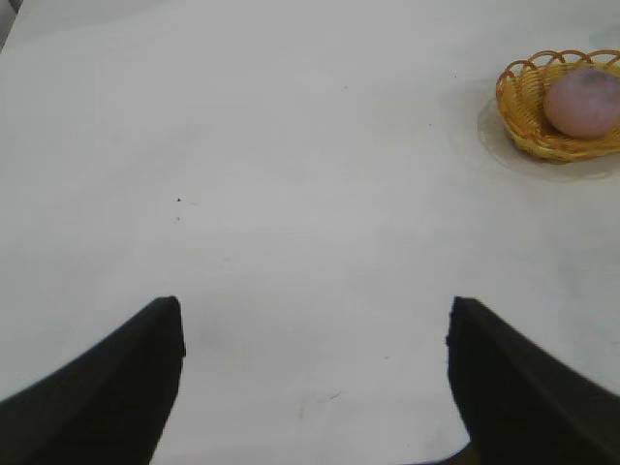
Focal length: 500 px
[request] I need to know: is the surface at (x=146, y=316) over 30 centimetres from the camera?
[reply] no
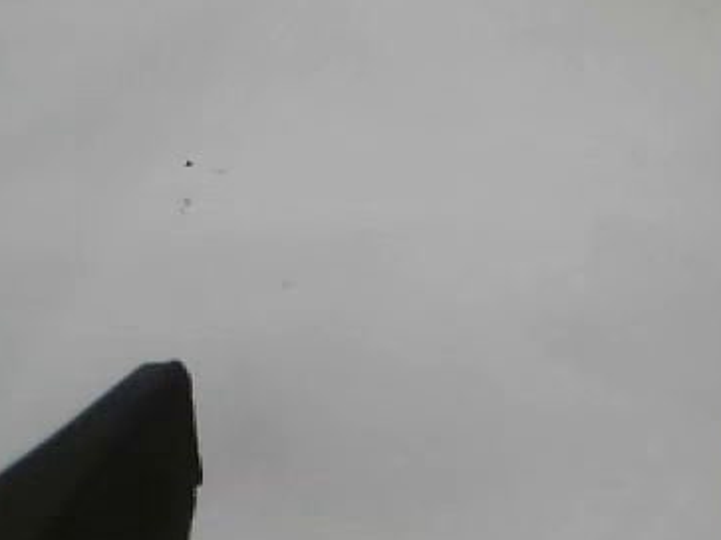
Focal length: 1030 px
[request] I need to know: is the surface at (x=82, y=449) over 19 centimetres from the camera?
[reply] no
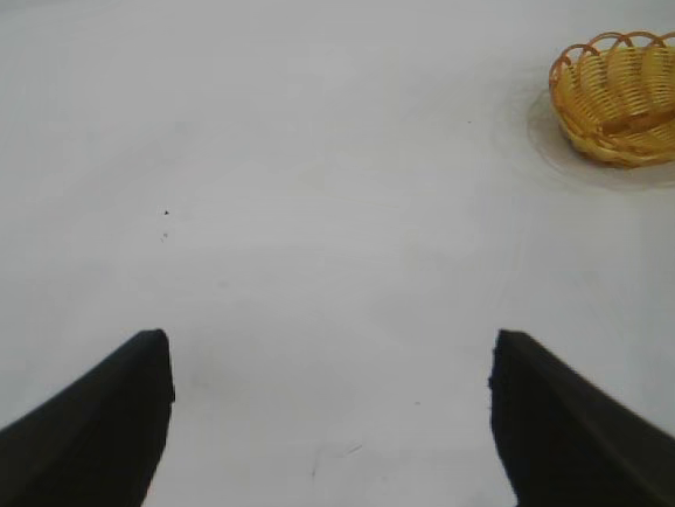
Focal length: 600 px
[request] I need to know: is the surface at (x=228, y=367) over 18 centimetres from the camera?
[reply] yes
